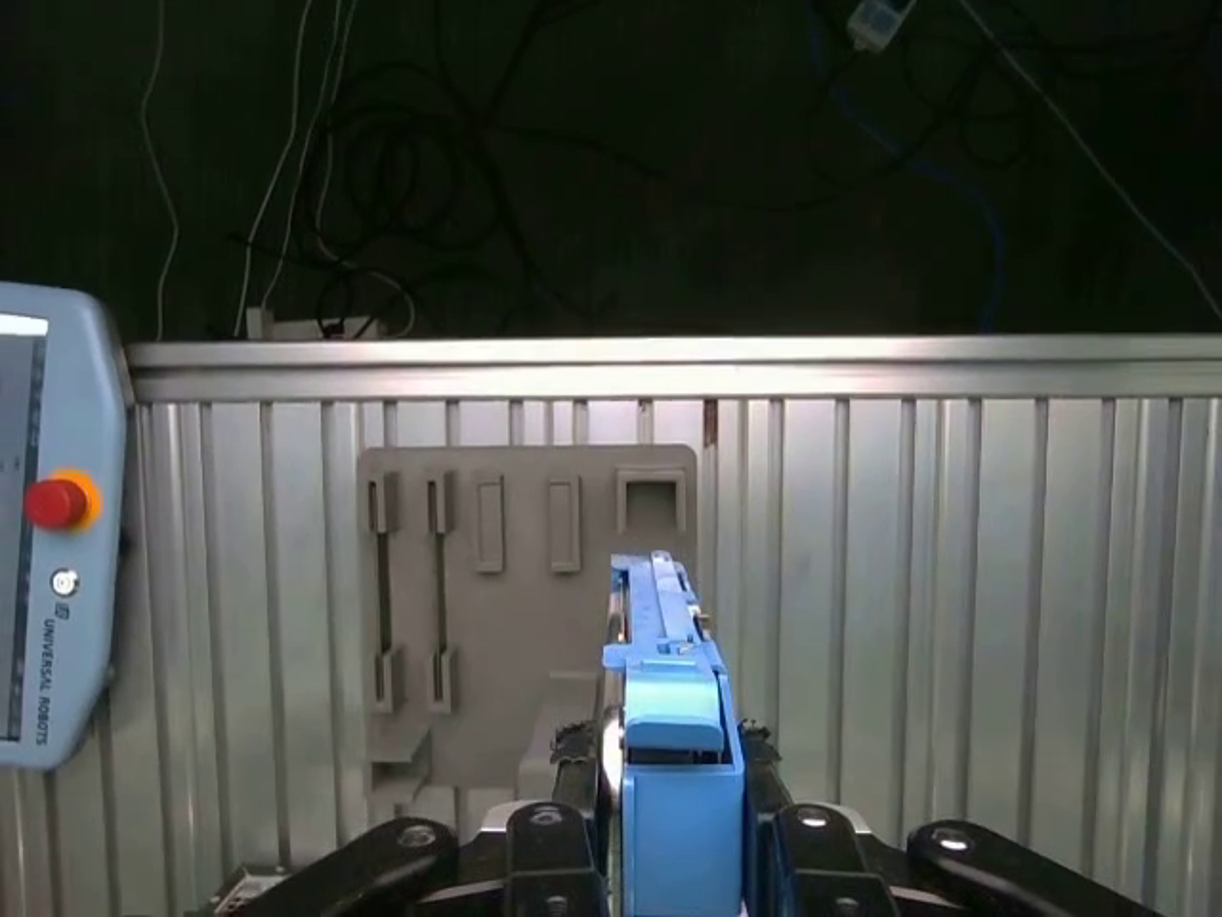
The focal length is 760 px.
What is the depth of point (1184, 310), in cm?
123.7
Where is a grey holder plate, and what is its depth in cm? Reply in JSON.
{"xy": [506, 574], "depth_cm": 46.4}
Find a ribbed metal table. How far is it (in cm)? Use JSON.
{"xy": [953, 574], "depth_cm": 46.2}
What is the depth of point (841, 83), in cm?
122.9
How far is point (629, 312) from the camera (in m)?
1.278
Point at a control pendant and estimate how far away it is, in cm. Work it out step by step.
Position in the image: (48, 574)
Opposite edges: (65, 291), (65, 759)
Apparent size = 759 - 291 = 468 px
Real size ~ 28.5 cm
Distance from the camera = focal length * real size / apparent size = 760 * 28.5 / 468 = 46.3 cm
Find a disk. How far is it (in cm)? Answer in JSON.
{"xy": [659, 618], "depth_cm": 18.8}
